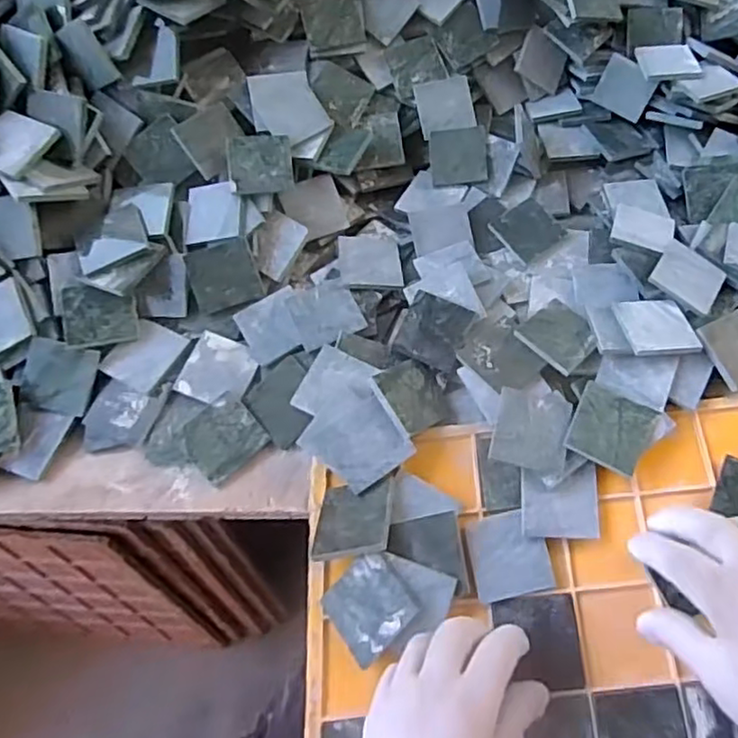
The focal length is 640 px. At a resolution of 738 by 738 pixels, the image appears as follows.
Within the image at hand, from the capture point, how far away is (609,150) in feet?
1.764

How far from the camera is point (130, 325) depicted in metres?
0.534

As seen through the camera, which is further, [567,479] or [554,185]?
[554,185]

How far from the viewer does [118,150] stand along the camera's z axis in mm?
561

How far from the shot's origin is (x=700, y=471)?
0.421 m

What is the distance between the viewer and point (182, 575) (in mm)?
776

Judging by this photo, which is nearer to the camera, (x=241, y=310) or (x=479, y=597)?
(x=479, y=597)

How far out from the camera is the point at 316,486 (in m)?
0.480

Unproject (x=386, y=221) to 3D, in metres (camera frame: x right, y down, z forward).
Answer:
(0.016, -0.134, 0.567)

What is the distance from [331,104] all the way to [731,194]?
0.356 meters

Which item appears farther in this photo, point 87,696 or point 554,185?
point 87,696

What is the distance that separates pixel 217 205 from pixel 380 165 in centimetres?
14.2

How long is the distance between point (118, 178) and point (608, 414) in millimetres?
447

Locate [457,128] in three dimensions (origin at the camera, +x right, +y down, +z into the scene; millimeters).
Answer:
(79, -218, 551)

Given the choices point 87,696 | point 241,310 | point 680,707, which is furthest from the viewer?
point 87,696

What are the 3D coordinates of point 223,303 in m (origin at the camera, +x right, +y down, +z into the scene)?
(-0.113, -0.056, 0.535)

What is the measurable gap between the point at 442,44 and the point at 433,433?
1.143 ft

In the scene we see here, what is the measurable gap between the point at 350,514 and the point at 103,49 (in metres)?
0.409

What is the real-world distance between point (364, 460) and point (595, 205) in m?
0.293

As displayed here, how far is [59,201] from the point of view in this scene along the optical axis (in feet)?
1.775

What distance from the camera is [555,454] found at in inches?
16.60

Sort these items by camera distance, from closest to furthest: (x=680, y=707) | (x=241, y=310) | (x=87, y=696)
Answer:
1. (x=680, y=707)
2. (x=241, y=310)
3. (x=87, y=696)

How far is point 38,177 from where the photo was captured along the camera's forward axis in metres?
0.524
